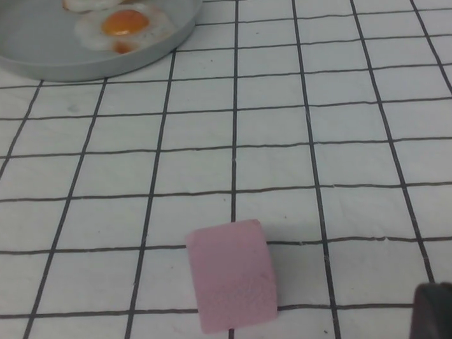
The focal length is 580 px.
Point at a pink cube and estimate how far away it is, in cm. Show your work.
Location: (229, 255)
Endpoints: (224, 225), (242, 326)
Apparent size = √((242 − 224)² + (326 − 225)²) = 103 px
Actual size ≈ 4.7 cm
Depth = focal length × actual size ÷ apparent size = 580 × 4.7 ÷ 103 = 26.5 cm
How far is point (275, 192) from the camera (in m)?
0.33
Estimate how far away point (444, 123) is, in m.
0.36
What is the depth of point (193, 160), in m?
0.35
